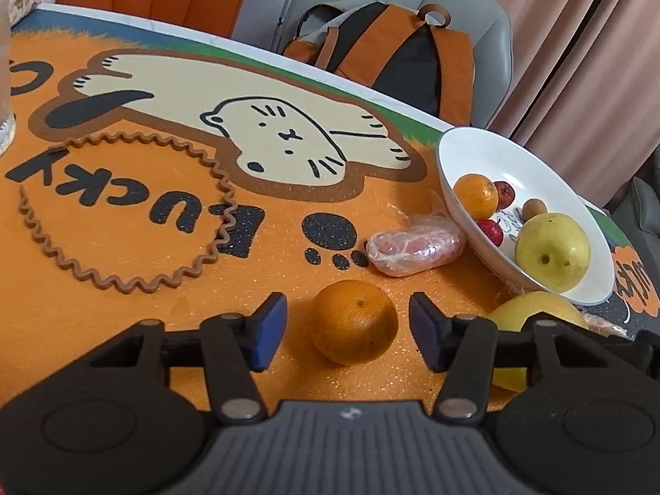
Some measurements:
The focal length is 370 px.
### Quick check: the orange at 354,319 wider than 3 cm? Answer yes or no.
yes

### What's the distance to the plate from the camera position?
33.2 cm.

### How far apart are the backpack at 385,47 and the plate at 465,150 in real space, point to point?
About 36.2 cm apart.

